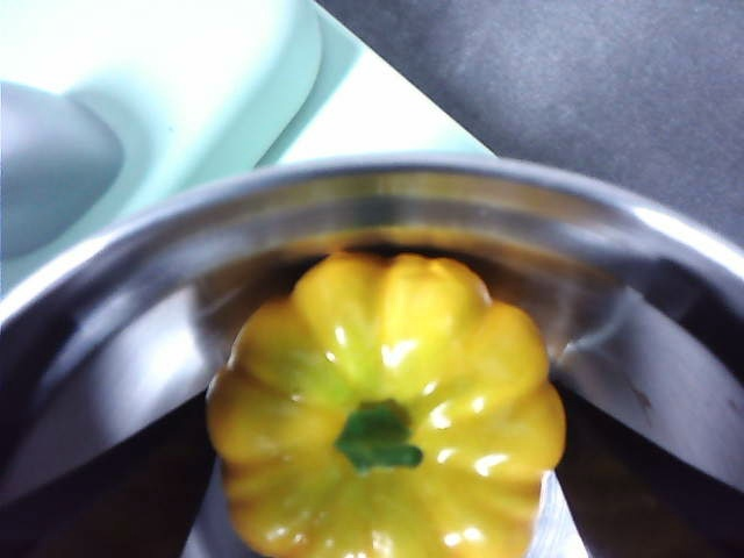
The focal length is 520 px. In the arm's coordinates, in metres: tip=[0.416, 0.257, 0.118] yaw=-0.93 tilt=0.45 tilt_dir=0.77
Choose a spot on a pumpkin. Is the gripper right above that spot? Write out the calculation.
Pumpkin: at (386, 407)
Spot straight below the gripper: (385, 403)
Gap right in the picture: about 0.001 m
Gap up in the picture: about 0.001 m
Picture right, in the arm's axes = (cos(yaw), sin(yaw)) = (cos(-0.93), sin(-0.93)) = (0.598, -0.802)
Picture up, in the arm's axes = (-sin(yaw), cos(yaw)) = (0.802, 0.598)
Move = gap right * picture right + gap up * picture up = 0.001 * (0.598, -0.802) + 0.001 * (0.802, 0.598) = (0.001, 0.000) m
Goal = tip + move = (0.416, 0.257) + (0.001, 0.000) = (0.417, 0.257) m
Length of the move = sqrt(0.001^2 + 0.000^2) = 0.001 m
Lined up (within 0.02 m)? 0.001 < 0.02, so yes
